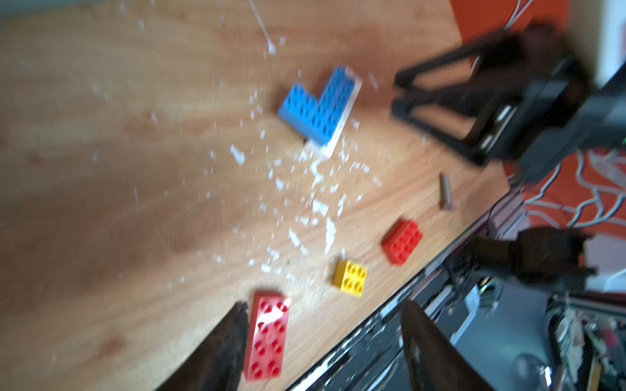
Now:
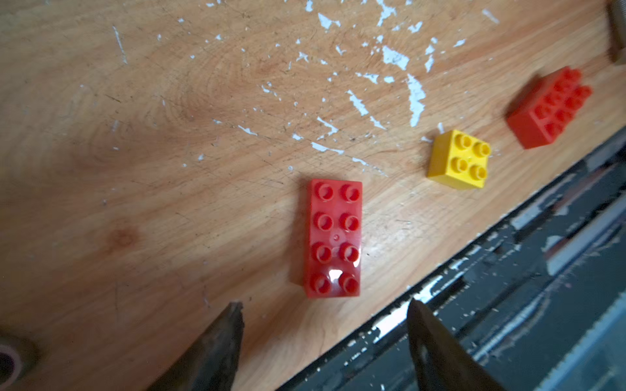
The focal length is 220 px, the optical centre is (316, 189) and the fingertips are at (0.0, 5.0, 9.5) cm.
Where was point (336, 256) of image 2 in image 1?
[269, 351]
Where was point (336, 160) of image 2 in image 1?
[276, 277]
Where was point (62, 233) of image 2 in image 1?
[64, 345]
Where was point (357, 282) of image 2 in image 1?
[280, 367]
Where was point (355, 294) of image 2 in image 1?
[277, 375]
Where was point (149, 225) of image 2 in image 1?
[135, 333]
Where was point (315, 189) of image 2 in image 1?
[261, 306]
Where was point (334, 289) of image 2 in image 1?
[264, 374]
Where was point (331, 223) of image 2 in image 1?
[268, 329]
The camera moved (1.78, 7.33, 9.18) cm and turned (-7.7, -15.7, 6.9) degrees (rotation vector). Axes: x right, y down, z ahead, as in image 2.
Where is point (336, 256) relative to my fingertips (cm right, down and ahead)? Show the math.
Same point in image 1: (269, 351)
Lens distortion: small, but non-square pixels can throw off triangulation
Estimated depth ~ 12.5 cm
Right of the camera ~ 1.2 cm
Down from the camera ~ 3.6 cm
Offset = (right, down, depth) - fingertips = (1.2, 3.6, 12.5) - (0.0, 5.0, 9.5) = (1.2, -1.4, 3.0) cm
Would closing now pinch that exact spot? no
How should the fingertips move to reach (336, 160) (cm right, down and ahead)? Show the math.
Same point in image 1: (276, 277)
Lens distortion: small, but non-square pixels can throw off triangulation
Estimated depth ~ 14.9 cm
Right of the camera ~ 1.4 cm
Down from the camera ~ -1.8 cm
Offset = (right, down, depth) - fingertips = (1.4, -1.8, 14.9) - (0.0, 5.0, 9.5) = (1.4, -6.8, 5.4) cm
Would closing now pinch that exact spot? no
